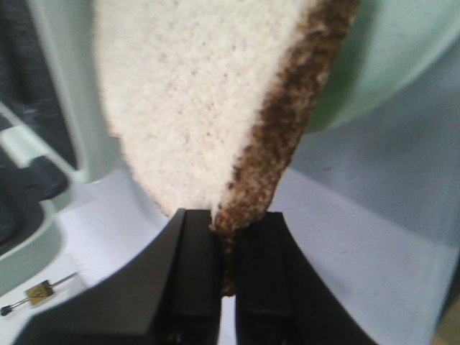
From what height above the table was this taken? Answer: It's 0.123 m up.
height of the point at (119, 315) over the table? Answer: Its height is 0.109 m.
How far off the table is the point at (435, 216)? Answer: It's 0.000 m up.
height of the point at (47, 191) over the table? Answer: It's 0.076 m up.
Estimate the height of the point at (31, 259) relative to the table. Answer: It's 0.104 m up.
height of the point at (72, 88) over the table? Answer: It's 0.055 m up.
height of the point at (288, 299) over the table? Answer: It's 0.080 m up.
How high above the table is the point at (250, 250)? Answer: It's 0.074 m up.
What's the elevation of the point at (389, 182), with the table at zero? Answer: It's 0.000 m up.
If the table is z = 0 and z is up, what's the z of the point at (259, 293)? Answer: It's 0.083 m up.
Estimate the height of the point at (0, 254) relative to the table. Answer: It's 0.117 m up.
